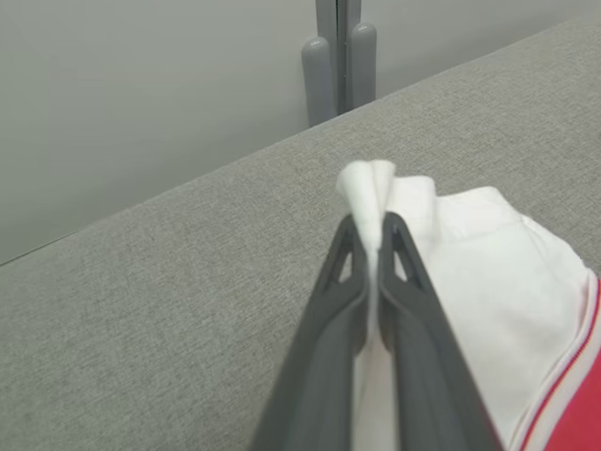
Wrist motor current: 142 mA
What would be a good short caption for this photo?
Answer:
Gripper pinching white fabric
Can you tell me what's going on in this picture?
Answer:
A dark two-fingered gripper is pinching a fold of white cloth with a red section, above a grey textured surface beside a pale grey panel.
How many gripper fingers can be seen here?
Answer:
Two fingers
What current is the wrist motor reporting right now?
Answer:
The wrist motor current is reading 142 mA.
Q: distance between the point at <180, 409> and the point located at <338, 1>?
Answer:
Measured in 3D, the distance from the point at <180, 409> to the point located at <338, 1> is 473 millimetres.
